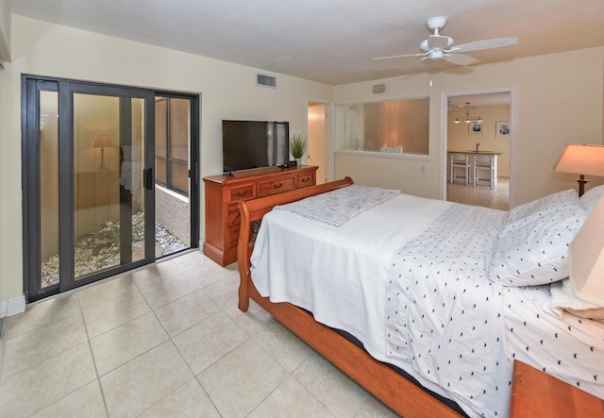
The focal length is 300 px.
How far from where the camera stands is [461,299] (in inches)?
51.6

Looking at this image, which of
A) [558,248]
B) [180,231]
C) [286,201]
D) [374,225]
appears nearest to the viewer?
[558,248]

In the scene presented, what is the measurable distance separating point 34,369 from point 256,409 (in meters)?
1.50

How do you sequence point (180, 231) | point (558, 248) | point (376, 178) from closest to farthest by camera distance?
point (558, 248), point (180, 231), point (376, 178)

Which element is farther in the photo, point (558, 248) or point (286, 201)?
point (286, 201)

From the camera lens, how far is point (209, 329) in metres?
2.34

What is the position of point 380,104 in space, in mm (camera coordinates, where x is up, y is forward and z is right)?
(1955, 5543, 1471)

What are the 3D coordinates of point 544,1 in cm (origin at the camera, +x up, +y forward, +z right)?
(159, 227, 185)

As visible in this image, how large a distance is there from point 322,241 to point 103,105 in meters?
2.65

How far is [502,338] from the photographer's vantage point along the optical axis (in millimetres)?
1196

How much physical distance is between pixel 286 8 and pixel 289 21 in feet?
0.86

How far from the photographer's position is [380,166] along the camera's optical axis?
557cm

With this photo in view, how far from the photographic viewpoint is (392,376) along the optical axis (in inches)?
60.2

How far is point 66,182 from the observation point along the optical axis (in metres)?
2.77

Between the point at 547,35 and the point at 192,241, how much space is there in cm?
462

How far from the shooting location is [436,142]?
4.80 m

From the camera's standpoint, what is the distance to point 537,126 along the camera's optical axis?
3857 millimetres

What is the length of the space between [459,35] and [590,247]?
311 centimetres

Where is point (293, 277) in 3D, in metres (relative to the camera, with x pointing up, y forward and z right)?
(-0.47, 2.03, -0.06)

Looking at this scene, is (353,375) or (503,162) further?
(503,162)

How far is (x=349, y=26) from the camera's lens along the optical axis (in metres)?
2.76

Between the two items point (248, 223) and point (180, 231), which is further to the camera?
point (180, 231)

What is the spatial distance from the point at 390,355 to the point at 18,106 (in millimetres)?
3355
